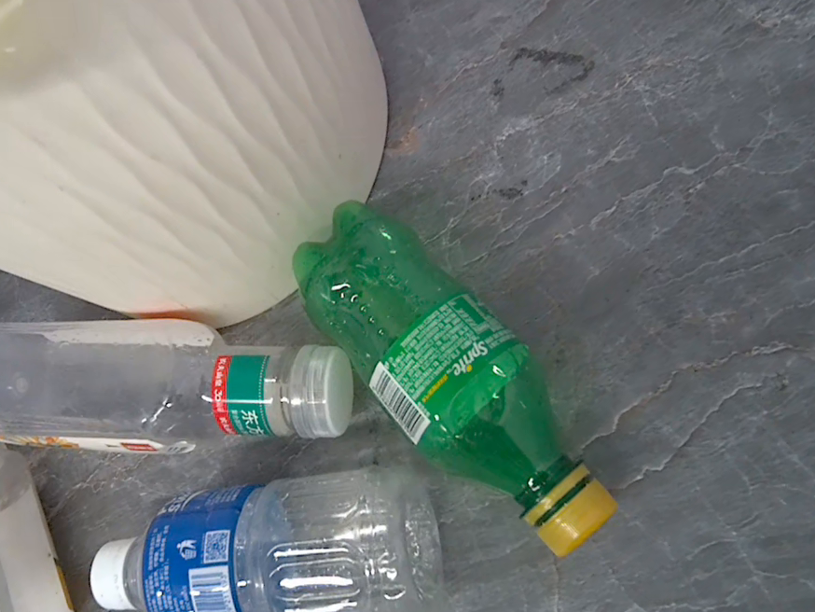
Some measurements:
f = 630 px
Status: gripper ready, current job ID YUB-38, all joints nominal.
What's the end-to-end length of the green Sprite bottle seen at (448, 375)?
156 mm
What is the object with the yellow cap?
It is a green plastic Sprite bottle.
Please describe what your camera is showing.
Three plastic drink bottles lie on a grey, marble-patterned surface next to a large off-white container with a wavy ridged texture.
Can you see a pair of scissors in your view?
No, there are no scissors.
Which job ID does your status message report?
YUB-38
Measure the width of the green Sprite bottle seen at (448, 375) from the image.
57 mm
